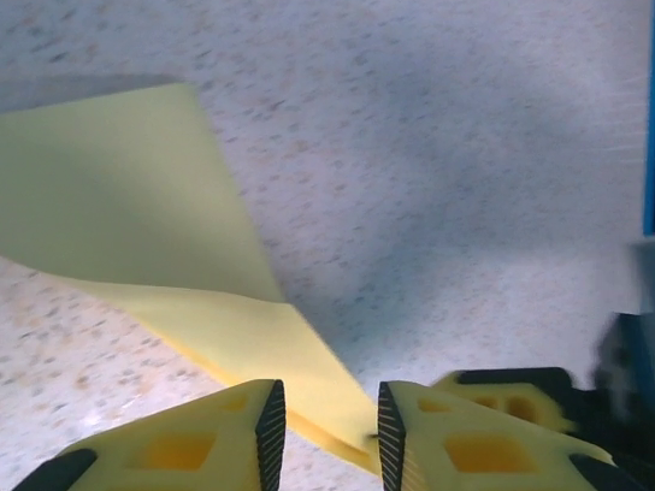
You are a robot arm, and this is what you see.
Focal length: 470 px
[request] What is the distance between the camera and the narrow yellow folded paper plane at <121, 208>?
[reply] 14.9 cm
[request] What's the distance to the point at <454, 51> from the camera position?
[reply] 27.0 cm
[request] Work out how far the point at <25, 394> is from the camera's viewpoint.
[reply] 13.5 cm
[request] For the point at <479, 28> and the point at <584, 306>, whose distance to the camera is larger?
[reply] the point at <584, 306>
[request] Depth difference? the point at <584, 93> vs. the point at <493, 83>.
[reply] 10.8 cm
[request] Could you estimate how far the point at <3, 324> is from the camera?
[reply] 13.0 cm
